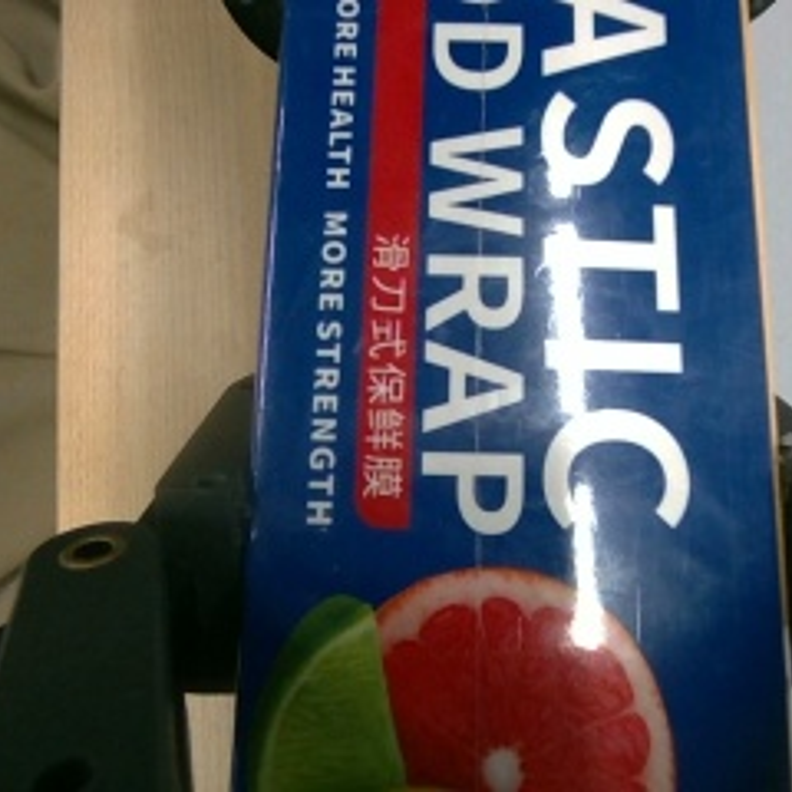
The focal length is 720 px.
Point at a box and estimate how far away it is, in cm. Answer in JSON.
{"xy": [516, 410], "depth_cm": 7.5}
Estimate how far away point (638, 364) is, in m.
0.076
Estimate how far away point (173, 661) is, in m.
0.061
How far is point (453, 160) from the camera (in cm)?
8.0
